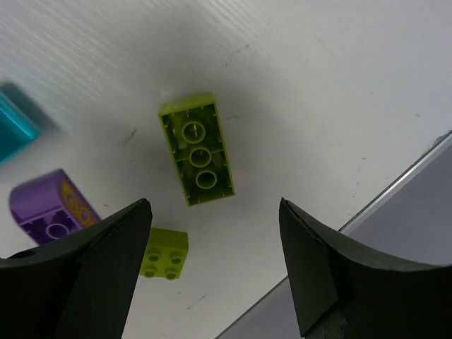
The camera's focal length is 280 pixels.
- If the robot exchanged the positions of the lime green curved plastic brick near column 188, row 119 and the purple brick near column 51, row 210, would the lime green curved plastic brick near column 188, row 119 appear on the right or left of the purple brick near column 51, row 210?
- left
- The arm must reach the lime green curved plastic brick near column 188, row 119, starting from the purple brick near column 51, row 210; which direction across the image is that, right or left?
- right
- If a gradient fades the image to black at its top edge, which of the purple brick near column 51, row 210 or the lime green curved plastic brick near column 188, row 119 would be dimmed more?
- the lime green curved plastic brick
